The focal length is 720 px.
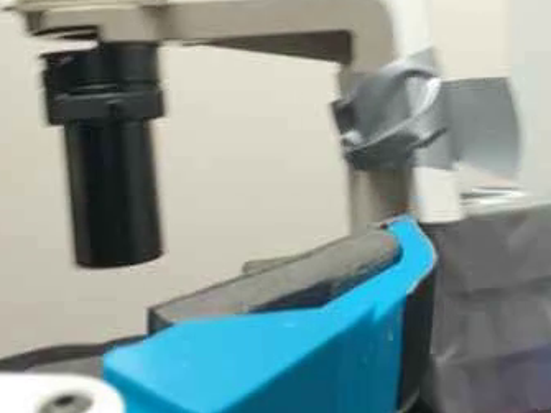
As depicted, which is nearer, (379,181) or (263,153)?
(379,181)

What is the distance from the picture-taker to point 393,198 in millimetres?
378

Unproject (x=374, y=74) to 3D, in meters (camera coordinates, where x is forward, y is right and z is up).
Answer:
(0.365, 0.051, 0.068)

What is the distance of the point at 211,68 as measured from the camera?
1.214 m

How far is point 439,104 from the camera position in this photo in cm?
35.5

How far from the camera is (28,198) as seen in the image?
1.217 m

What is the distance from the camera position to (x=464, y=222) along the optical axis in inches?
14.61

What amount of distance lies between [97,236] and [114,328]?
92.1 cm

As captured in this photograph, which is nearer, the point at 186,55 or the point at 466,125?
the point at 466,125

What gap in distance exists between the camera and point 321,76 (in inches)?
48.62

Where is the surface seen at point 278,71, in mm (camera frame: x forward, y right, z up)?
(1223, 5, 233)

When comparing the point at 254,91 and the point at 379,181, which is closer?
the point at 379,181

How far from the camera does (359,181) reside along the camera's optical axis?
0.385m

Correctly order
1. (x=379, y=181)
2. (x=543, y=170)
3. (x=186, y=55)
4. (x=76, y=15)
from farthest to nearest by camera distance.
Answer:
(x=186, y=55), (x=543, y=170), (x=379, y=181), (x=76, y=15)

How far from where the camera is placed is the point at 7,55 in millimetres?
1191

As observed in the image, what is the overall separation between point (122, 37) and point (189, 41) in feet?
0.134

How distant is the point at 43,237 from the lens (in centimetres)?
122.5

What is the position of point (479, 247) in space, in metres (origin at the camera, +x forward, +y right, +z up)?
(0.373, 0.107, -0.022)

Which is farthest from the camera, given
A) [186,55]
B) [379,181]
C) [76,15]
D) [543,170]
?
[186,55]

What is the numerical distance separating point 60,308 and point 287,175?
43.1 cm

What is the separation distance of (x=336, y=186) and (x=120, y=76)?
92.8 centimetres

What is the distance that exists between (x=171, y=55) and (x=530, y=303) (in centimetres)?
93.5

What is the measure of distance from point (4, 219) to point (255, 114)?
1.451 ft
